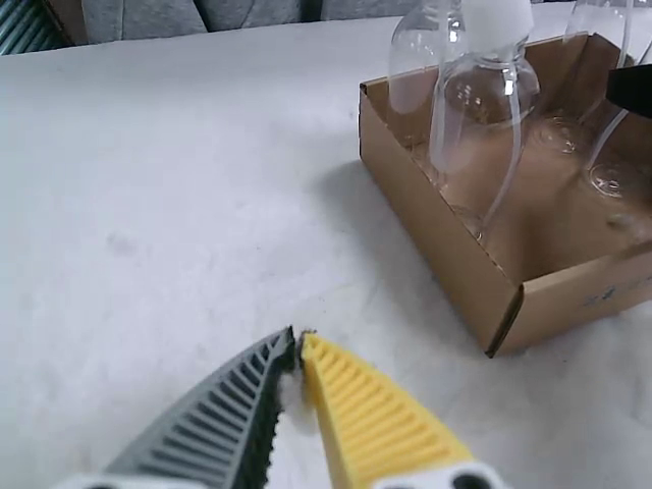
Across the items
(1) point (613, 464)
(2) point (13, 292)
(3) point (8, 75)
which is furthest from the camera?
(3) point (8, 75)

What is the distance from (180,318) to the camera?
9.05 inches

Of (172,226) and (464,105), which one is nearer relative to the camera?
(464,105)

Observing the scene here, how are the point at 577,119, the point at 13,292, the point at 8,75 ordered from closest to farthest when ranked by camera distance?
the point at 13,292, the point at 577,119, the point at 8,75

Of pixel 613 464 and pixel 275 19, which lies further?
pixel 275 19

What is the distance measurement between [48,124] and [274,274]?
0.226m

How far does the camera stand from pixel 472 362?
0.687 feet

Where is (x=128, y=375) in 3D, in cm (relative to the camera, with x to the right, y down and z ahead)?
(-9.1, 5.9, 21.1)

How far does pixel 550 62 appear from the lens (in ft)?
0.958

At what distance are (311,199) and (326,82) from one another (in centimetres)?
13.0

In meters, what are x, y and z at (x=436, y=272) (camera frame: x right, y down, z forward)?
(0.055, 0.014, 0.233)

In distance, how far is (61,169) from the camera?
307 mm

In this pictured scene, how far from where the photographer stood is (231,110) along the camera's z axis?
13.50 inches

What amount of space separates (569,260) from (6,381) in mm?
282

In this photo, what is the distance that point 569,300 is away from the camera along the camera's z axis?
0.187 metres

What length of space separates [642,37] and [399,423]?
17.39 inches

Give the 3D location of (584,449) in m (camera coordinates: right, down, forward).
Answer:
(0.103, 0.082, 0.184)

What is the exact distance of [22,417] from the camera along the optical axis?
7.90 inches

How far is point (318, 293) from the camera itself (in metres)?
0.236

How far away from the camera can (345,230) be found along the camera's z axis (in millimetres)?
263

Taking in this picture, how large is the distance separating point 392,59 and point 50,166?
0.235 meters

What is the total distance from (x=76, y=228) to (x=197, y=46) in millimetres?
215
